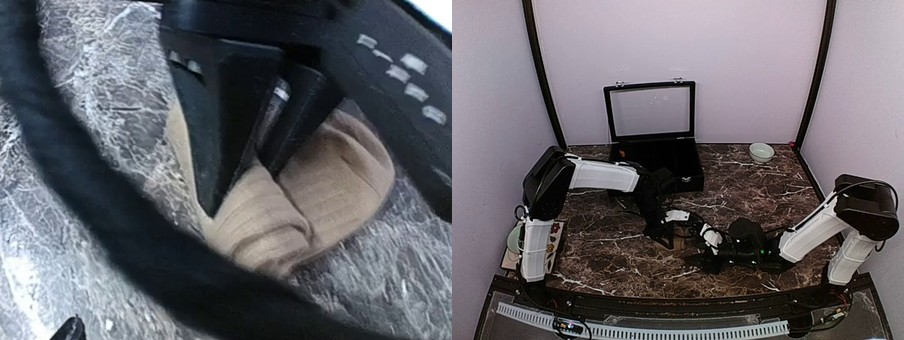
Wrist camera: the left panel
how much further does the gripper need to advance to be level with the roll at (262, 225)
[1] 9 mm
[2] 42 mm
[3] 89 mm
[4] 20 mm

2

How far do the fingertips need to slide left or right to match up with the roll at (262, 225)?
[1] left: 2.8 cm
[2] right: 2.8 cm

2

